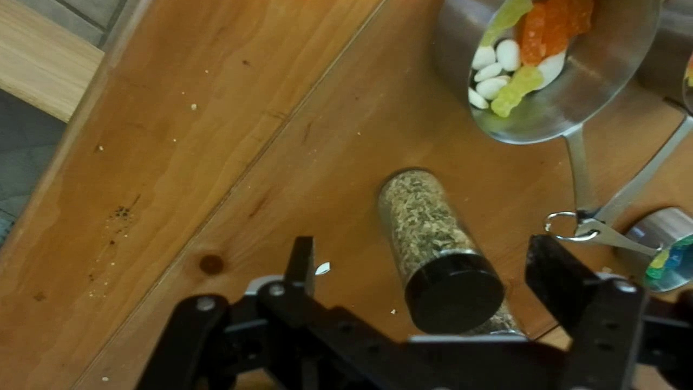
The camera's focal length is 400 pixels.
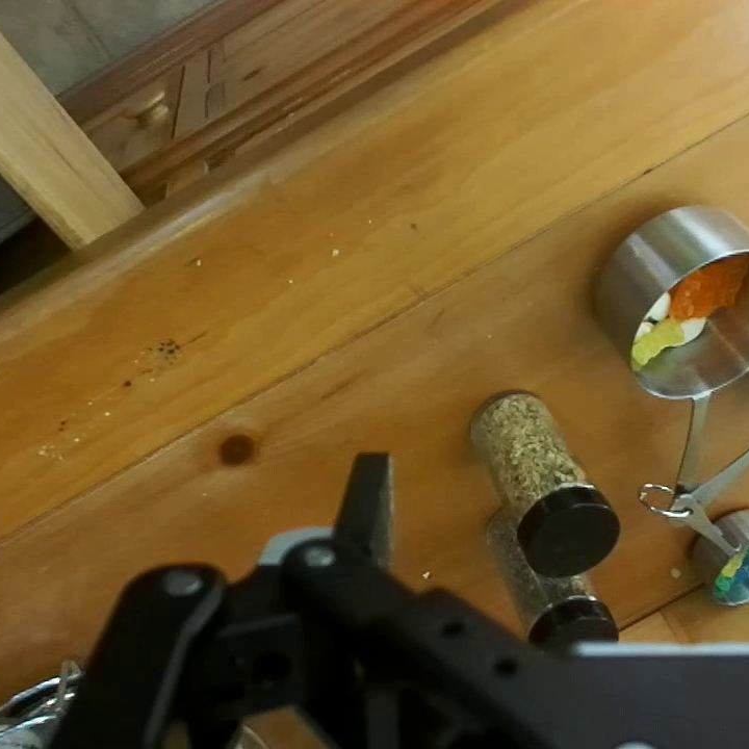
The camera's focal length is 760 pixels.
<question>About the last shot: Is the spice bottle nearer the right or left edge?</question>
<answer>right</answer>
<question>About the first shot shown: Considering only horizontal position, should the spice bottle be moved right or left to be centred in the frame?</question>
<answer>left</answer>
